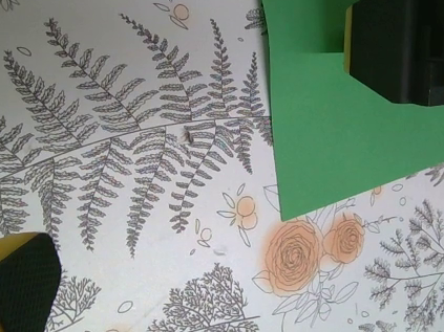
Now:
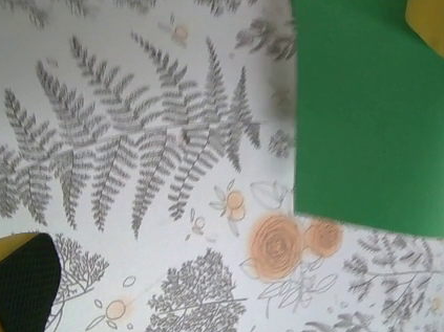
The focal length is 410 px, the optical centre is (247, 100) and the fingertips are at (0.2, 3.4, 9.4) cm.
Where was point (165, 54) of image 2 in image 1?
[162, 39]
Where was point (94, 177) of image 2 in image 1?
[81, 188]
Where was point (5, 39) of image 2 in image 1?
out of view
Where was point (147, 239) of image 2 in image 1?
[145, 256]
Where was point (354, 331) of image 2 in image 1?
out of view
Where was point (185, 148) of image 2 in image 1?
[188, 149]
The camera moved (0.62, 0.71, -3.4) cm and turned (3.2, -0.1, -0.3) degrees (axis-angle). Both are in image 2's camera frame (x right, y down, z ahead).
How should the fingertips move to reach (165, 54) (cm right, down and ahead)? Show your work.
Same point in image 1: (162, 39)
Lens distortion: small
Without the rotation = (162, 39) rotated by (-3.2, 0.1, 0.3) degrees = (164, 62)
Parallax in y = 62 − 54 = 8 px, too small to triangulate
Depth by eye ≈ 21.9 cm
Right of the camera = (x − centre x) × depth ÷ focal length = (165 − 247) × 21.9 ÷ 410 = -4.4 cm
Down from the camera = (y − centre y) × depth ÷ focal length = (54 − 100) × 21.9 ÷ 410 = -2.5 cm
Offset = (right, down, depth) − fingertips = (-4.4, -2.5, 21.9) − (0.2, 3.4, 9.4) = (-4.6, -5.9, 12.5) cm
Between the fingers? no
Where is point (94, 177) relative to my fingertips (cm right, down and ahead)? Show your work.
Same point in image 1: (81, 188)
Lens distortion: small
Without the rotation = (81, 188) rotated by (-3.2, 0.1, 0.3) degrees = (79, 211)
Parallax in y = 211 − 177 = 34 px
Pixels from centre = 211 − 100 = 111 px
Depth = (focal length × move down − pixels from centre × move ahead) ÷ parallax = (410 × 0.71 − 111 × (-3.4)) ÷ 34 = (291.1 − (-377.4)) ÷ 34 = 668.5 ÷ 34 = 19.7 cm
Right of the camera = (x − centre x) × depth ÷ focal length = (94 − 247) × 19.7 ÷ 410 = -7.4 cm
Down from the camera = (y − centre y) × depth ÷ focal length = (177 − 100) × 19.7 ÷ 410 = 3.7 cm
Offset = (right, down, depth) − fingertips = (-7.4, 3.7, 19.7) − (0.2, 3.4, 9.4) = (-7.6, 0.3, 10.3) cm
Between the fingers? no
